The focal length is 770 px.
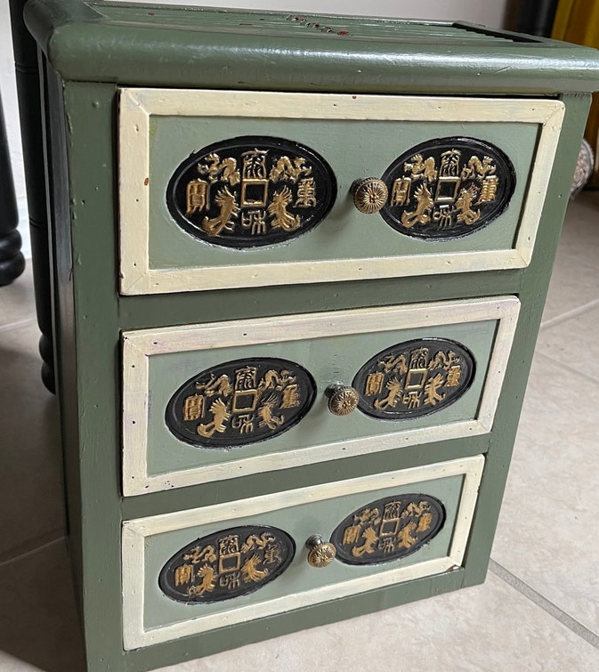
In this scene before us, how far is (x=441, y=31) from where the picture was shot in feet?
2.37

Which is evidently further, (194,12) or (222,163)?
(194,12)

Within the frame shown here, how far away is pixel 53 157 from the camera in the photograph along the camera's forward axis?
0.63m

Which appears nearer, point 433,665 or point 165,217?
point 165,217

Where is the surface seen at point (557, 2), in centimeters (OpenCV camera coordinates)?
(67, -87, 200)

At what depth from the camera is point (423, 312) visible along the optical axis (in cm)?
67

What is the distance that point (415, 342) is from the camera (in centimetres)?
69

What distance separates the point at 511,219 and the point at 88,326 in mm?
357

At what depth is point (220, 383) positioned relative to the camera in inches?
24.6

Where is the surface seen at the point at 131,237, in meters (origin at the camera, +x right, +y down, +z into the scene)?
(-0.12, -0.07, 0.53)

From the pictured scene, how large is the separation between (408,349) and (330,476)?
14 centimetres

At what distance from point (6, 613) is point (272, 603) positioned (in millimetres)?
275

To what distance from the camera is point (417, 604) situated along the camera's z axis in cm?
85

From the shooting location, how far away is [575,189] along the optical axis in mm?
2018

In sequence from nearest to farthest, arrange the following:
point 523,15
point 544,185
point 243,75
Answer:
point 243,75 → point 544,185 → point 523,15

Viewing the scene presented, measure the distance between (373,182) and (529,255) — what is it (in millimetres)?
184

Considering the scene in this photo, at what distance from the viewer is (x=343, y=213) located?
0.59 metres

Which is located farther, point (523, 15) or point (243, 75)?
point (523, 15)

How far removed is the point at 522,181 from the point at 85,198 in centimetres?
35

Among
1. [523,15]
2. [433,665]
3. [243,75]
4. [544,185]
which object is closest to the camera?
[243,75]

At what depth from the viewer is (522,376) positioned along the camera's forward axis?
29.7 inches

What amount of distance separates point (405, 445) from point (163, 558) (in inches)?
9.6

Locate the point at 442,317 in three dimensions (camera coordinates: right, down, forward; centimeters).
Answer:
(13, -2, 68)
